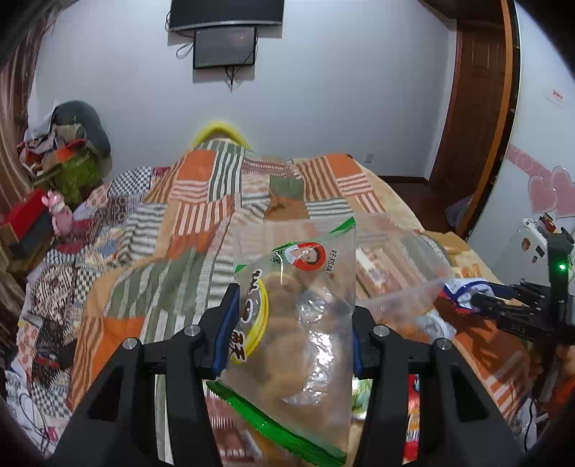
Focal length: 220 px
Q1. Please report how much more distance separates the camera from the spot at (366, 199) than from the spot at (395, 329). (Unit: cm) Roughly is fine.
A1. 44

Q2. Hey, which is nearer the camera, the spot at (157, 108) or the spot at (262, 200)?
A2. spot at (262, 200)

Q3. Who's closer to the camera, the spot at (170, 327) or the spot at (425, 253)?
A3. spot at (170, 327)

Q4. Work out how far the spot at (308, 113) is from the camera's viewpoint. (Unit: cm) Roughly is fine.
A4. 145

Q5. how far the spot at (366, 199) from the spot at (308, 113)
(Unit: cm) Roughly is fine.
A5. 114

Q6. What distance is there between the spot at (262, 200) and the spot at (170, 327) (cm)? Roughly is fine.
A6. 40

